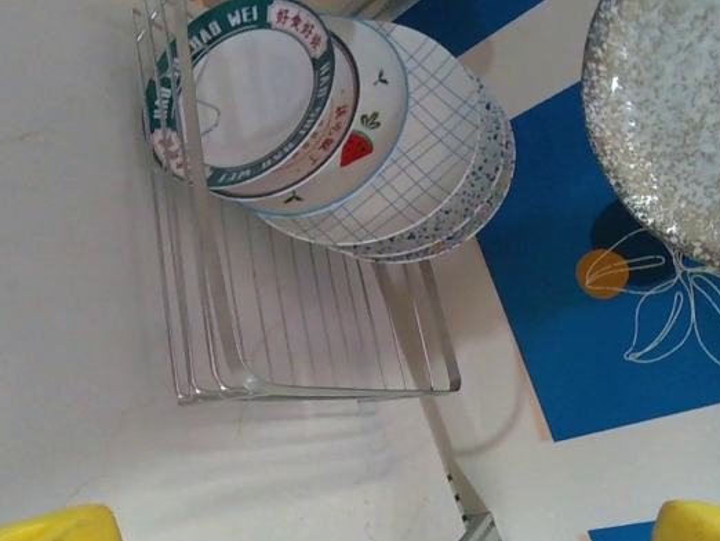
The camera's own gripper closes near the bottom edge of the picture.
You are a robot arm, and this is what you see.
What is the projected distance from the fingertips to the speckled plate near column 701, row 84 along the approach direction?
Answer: 12.9 inches
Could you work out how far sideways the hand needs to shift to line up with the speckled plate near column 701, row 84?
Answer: 8.4 inches to the right
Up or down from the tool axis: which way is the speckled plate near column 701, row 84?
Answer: up
